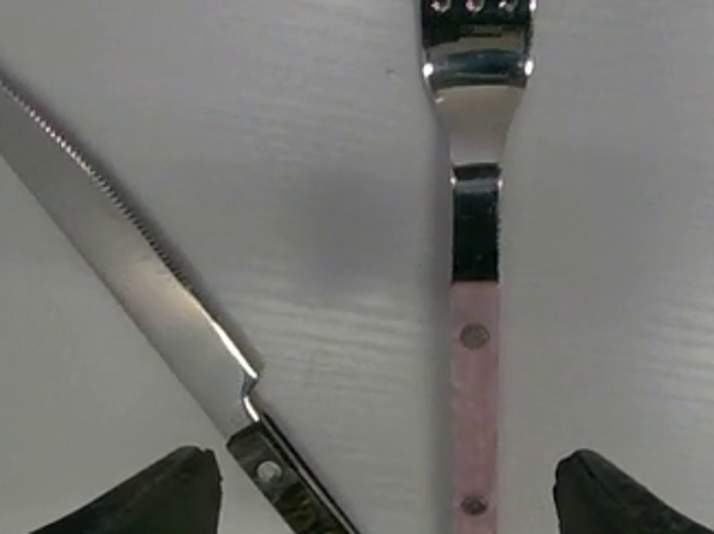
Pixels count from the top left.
which way does the dark-handled knife at pixel (185, 348) need to move to get to the pink-handled fork at pixel (471, 372)? left or right?
right
Suppose the gripper extends 25 mm forward. Do the fingertips end up beyond the point level with the dark-handled knife at pixel (185, 348)? True or false?
False.
Advancing 30 mm: do the gripper fingertips stop short of the pink-handled fork at pixel (471, 372)? True or false?
True.
